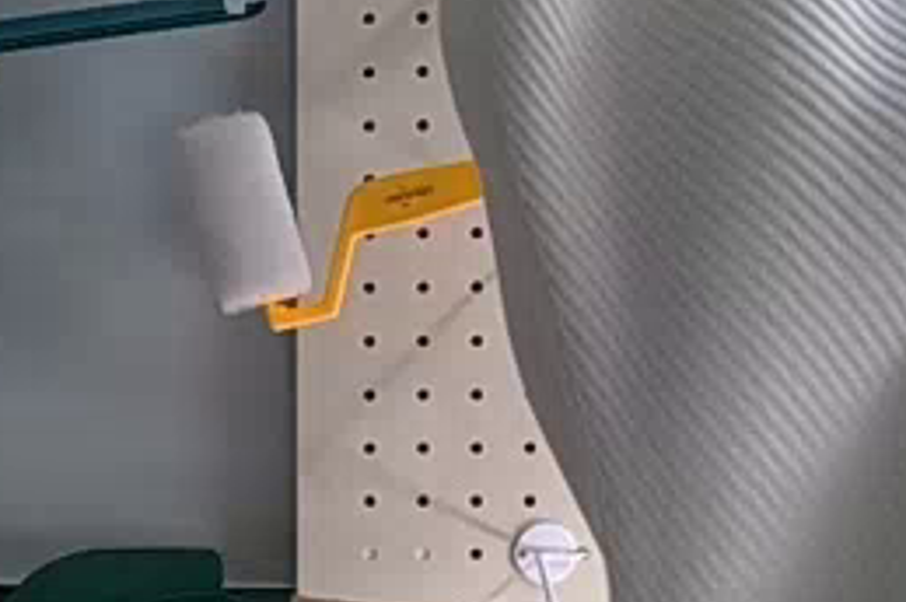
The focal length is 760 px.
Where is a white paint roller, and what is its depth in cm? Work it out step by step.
Pixel: (257, 267)
Edge pixels: (215, 117), (268, 302)
Size in the image = √((268 − 215)² + (302 − 117)²) = 192 px
Physical size ≈ 8.3 cm
Depth = focal length × physical size / size in the image = 760 × 8.3 / 192 = 32.9 cm
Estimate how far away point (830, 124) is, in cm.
8.7
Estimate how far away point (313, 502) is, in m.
0.42
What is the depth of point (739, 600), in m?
0.09
